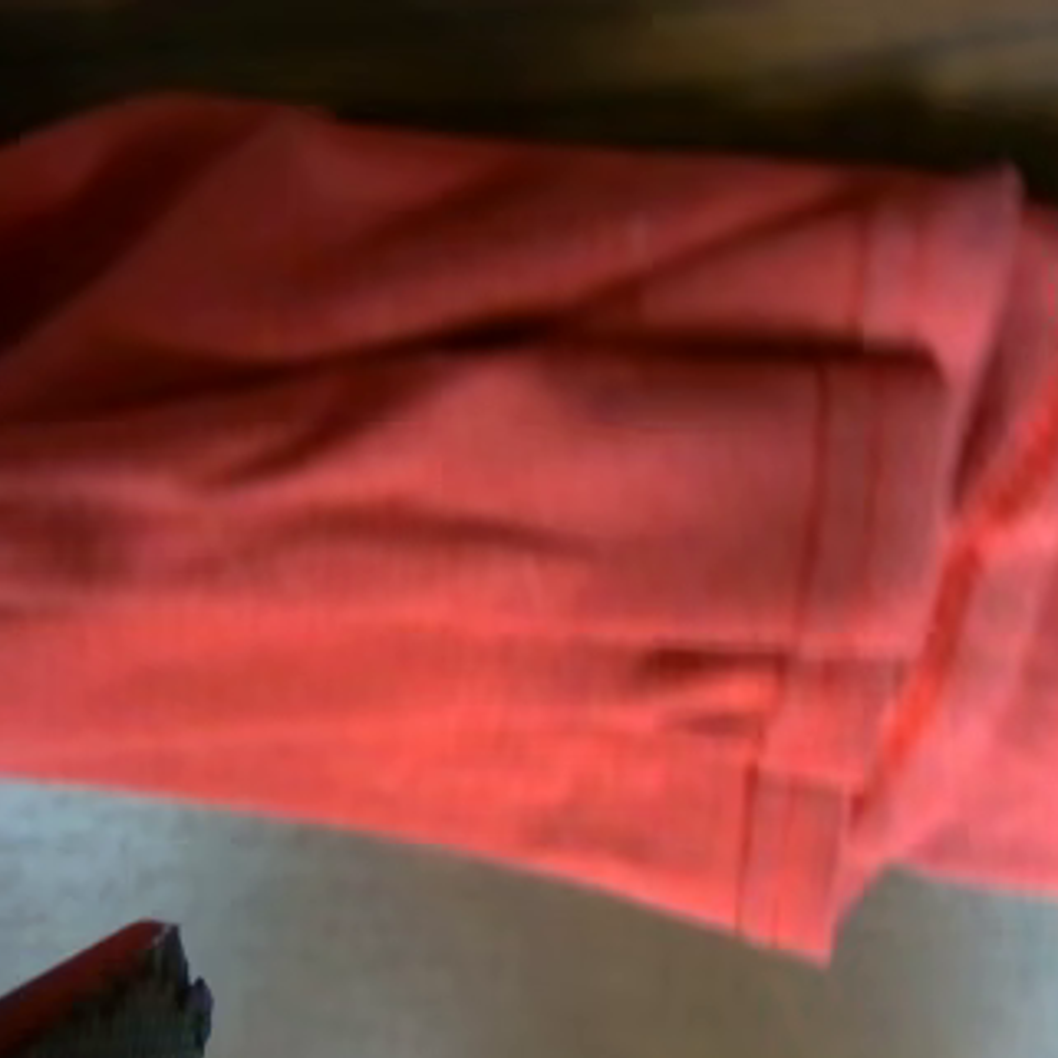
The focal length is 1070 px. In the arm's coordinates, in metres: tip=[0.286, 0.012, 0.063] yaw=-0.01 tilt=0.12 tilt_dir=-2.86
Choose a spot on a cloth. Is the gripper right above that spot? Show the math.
Cloth: at (706, 532)
Where the gripper would land: (688, 687)
Error right in the picture ≈ 0.002 m
Error up in the picture ≈ 0.024 m
Picture right, in the arm's axes = (cos(yaw), sin(yaw)) = (cos(-0.01), sin(-0.01)) = (1.000, -0.010)
Picture up, in the arm's axes = (-sin(yaw), cos(yaw)) = (0.010, 1.000)
Move = error right × picture right + error up × picture up = 0.002 × (1.000, -0.010) + 0.024 × (0.010, 1.000) = (0.002, 0.024) m
Goal = tip + move = (0.286, 0.012) + (0.002, 0.024) = (0.288, 0.036) m
Distance to move = √(0.002² + 0.024²) = 0.024 m
Lined up (within 0.02 m)? 0.024 ≥ 0.02, so no
